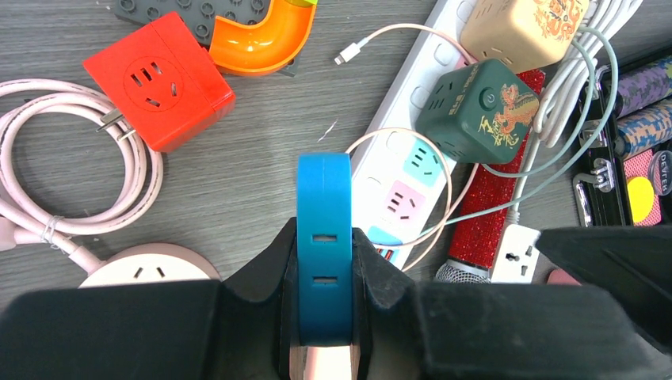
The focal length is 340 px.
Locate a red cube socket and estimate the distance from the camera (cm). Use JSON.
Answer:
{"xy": [158, 81], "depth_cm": 19.4}

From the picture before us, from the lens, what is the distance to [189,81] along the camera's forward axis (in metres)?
0.199

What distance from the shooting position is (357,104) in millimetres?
293

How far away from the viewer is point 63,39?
8.96 inches

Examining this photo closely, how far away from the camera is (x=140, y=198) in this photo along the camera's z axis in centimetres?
24.6

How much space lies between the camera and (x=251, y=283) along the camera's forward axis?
3.18 inches

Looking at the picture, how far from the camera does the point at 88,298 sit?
1.30 inches

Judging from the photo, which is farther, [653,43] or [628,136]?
[653,43]

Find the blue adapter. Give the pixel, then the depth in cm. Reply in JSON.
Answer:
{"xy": [323, 191], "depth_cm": 10.2}

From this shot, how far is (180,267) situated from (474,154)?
224 mm

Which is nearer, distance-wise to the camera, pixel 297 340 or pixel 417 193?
pixel 297 340

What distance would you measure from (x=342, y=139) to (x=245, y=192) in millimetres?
92

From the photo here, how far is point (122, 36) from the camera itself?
0.778 feet

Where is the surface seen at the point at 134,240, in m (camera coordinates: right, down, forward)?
(-0.149, 0.036, 0.251)

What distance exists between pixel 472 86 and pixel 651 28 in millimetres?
338

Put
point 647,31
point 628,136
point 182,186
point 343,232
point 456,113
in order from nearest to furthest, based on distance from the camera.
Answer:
point 343,232
point 456,113
point 182,186
point 628,136
point 647,31

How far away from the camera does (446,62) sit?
28.1 centimetres

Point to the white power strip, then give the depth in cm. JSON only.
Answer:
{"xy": [373, 169], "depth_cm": 27.0}

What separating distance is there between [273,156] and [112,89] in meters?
0.118

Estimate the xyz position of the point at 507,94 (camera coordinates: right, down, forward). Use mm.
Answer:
(116, -65, 231)
